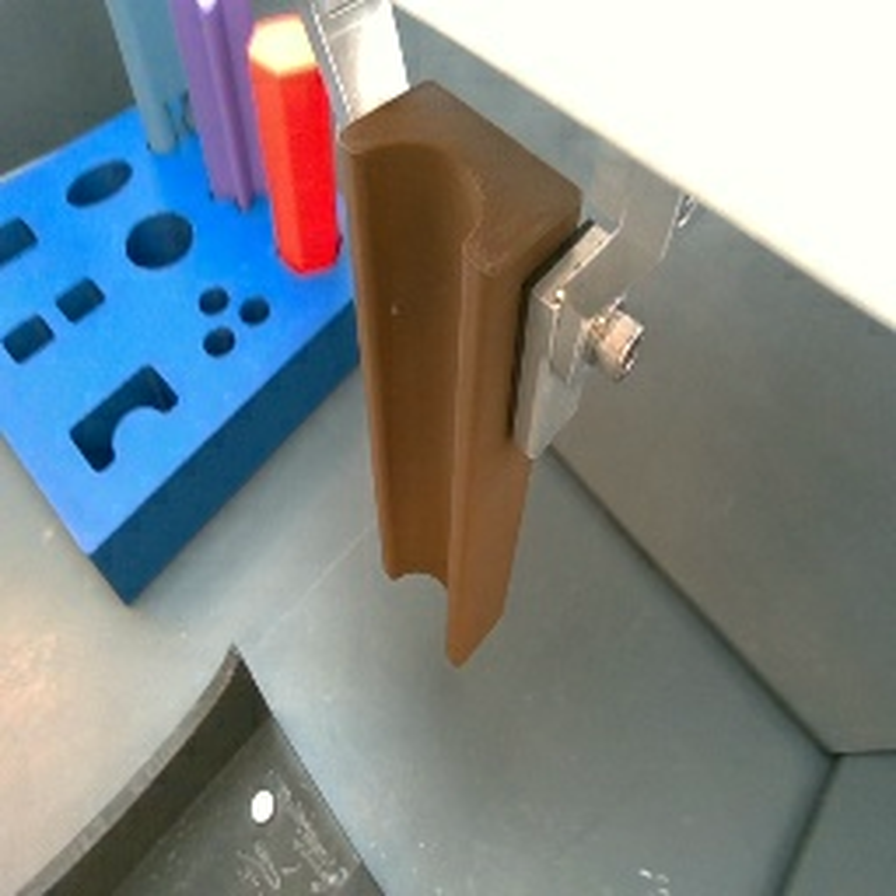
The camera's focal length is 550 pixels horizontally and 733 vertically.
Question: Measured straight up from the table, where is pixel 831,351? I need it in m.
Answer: 0.102 m

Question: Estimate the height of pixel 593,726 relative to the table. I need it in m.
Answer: 0.000 m

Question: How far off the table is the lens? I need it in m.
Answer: 0.300 m

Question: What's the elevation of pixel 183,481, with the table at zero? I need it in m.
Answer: 0.040 m

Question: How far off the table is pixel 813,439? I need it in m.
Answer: 0.078 m

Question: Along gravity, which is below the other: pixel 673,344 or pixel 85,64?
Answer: Pixel 85,64

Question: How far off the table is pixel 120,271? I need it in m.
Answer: 0.050 m

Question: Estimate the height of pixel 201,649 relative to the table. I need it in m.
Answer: 0.000 m

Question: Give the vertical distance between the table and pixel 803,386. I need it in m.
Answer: 0.088 m

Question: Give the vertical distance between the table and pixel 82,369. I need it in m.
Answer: 0.050 m

